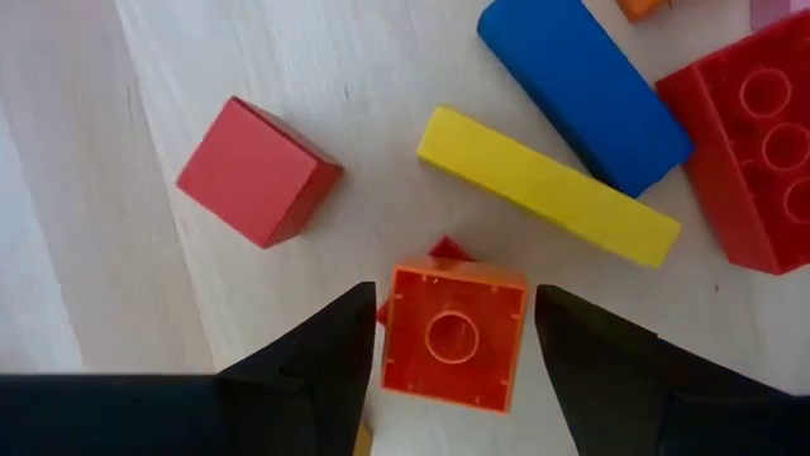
Which way should the camera pan to bring the red block @ x=260, y=175 to the centre of the view, left or right? Answer: Left.
In the camera's view, which way would the yellow bar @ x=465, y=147 need to slide to line up with the red block @ x=260, y=175: right or left? Answer: Left.
